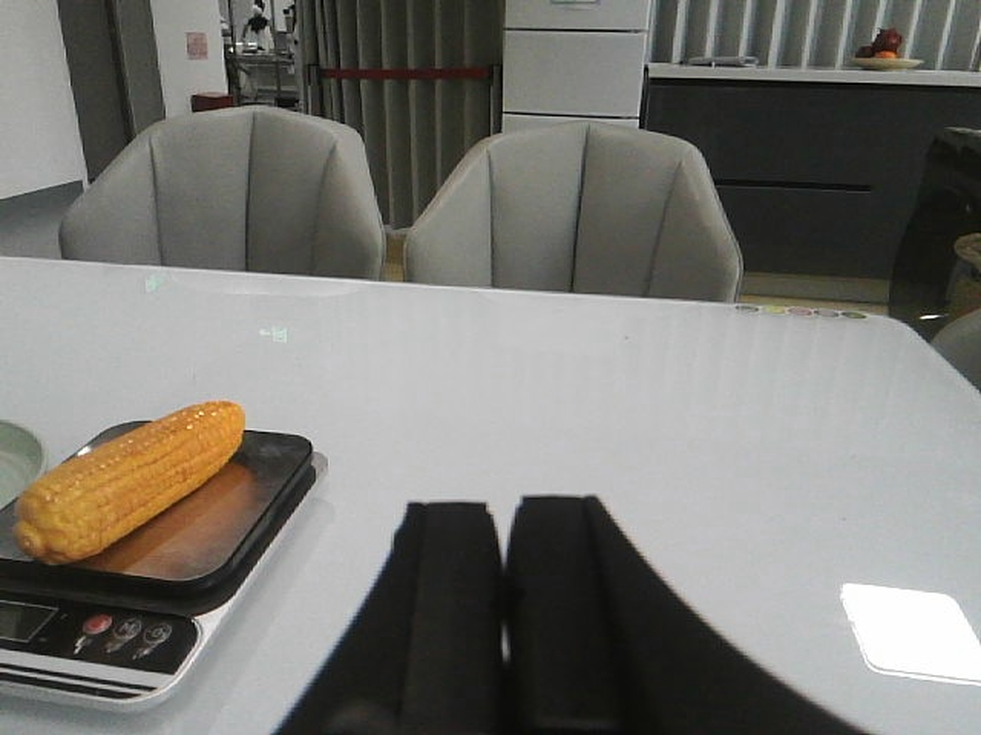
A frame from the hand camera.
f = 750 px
Q1. Determine whether the corn is positioned to the right of the gripper in the frame. Write 1 for yes and 0 for no.
A1. 0

Q2. Work out how far the gripper fingertips are from the scale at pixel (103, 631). Roughly is fine.
A2. 0.30 metres

Q3. how far in front of the tool tip is the corn, along the approach
Roughly is fine.
A3. 0.22 metres

